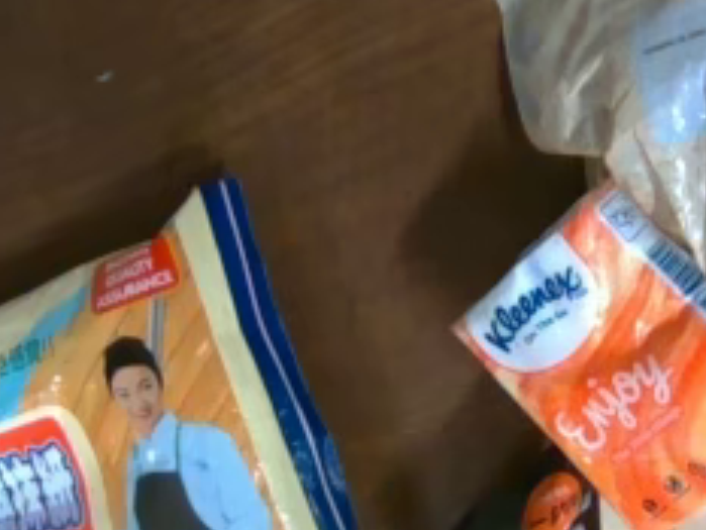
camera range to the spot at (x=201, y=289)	28.2cm
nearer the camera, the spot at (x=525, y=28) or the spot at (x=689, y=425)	the spot at (x=689, y=425)
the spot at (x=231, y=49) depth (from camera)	30.3cm
